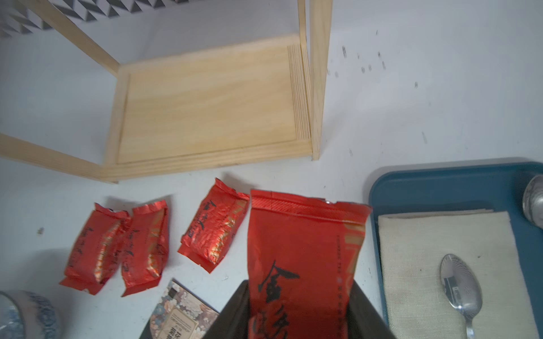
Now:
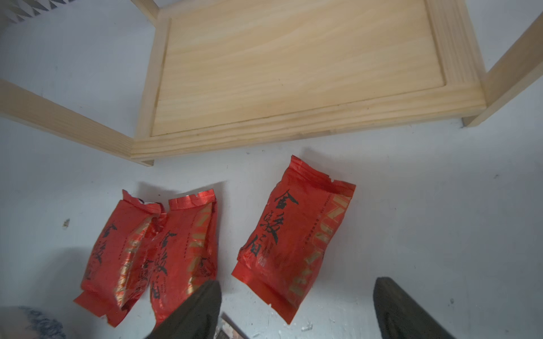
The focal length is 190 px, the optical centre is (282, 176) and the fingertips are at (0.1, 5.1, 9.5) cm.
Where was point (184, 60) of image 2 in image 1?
[141, 108]
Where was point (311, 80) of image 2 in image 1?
[228, 130]
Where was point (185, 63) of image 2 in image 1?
[142, 110]
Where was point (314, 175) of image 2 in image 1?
[228, 189]
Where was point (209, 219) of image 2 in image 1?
[162, 219]
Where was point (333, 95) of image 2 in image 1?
[240, 141]
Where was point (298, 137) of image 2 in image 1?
[219, 166]
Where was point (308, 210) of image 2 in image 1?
[221, 210]
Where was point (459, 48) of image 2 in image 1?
[304, 119]
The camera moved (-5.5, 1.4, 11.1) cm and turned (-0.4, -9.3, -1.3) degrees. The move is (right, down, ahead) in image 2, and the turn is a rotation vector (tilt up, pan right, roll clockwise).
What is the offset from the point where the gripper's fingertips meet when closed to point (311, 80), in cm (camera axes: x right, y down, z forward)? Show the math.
Same point in image 1: (228, 130)
Lens distortion: small
Corrected for the turn = (228, 130) rotated by (0.4, 9.3, 1.3) degrees = (261, 129)
Disparity in x = 261 - 311 = -50 px
Pixels from centre = 261 - 282 = -21 px
Depth = (focal length * move right - pixels from centre * move ahead) / disparity = (190 * (-5.5) - (-21) * 11.1) / (-50) = (-1045 - (-233.1)) / (-50) = -811.9 / (-50) = 16.2 cm
Right of the camera: about 2.4 cm
Down from the camera: about -7.6 cm
Offset = (right, down, depth) - fingertips = (2.4, -7.6, 16.2) - (0.1, 5.1, 9.5) = (2.3, -12.7, 6.7) cm
Between the fingers? no
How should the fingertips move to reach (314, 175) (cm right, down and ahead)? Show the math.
Same point in image 1: (228, 189)
Lens distortion: small
Corrected for the turn = (228, 189) rotated by (0.4, 9.3, 1.3) degrees = (260, 186)
Disparity in x = 260 - 314 = -54 px
Pixels from centre = 260 - 282 = -22 px
Depth = (focal length * move right - pixels from centre * move ahead) / disparity = (190 * (-5.5) - (-22) * 11.1) / (-54) = (-1045 - (-244.2)) / (-54) = -800.8 / (-54) = 14.8 cm
Right of the camera = (x - centre x) * depth / focal length = (314 - 282) * 14.8 / 190 = 2.5 cm
Down from the camera = (y - centre y) * depth / focal length = (175 - 176) * 14.8 / 190 = -0.1 cm
Offset = (right, down, depth) - fingertips = (2.5, -0.1, 14.8) - (0.1, 5.1, 9.5) = (2.4, -5.2, 5.3) cm
Between the fingers? no
